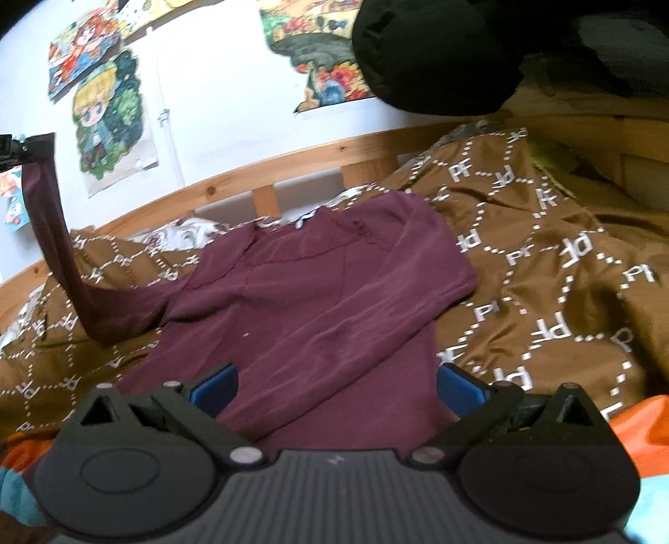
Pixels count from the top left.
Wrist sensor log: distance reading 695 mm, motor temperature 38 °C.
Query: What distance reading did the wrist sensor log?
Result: The wrist sensor logged a distance reading of 695 mm.
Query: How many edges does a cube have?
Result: Twelve edges
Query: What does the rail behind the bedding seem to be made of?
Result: The rail seems to be made of wood.
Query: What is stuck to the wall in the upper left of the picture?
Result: Colourful cartoon-style pictures are stuck to the wall there.
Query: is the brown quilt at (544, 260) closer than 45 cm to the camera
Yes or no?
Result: yes
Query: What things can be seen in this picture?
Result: A long-sleeved garment, patterned bedding, a wooden bed frame, pictures on a wall, a large black object and parts of grippers are in view.
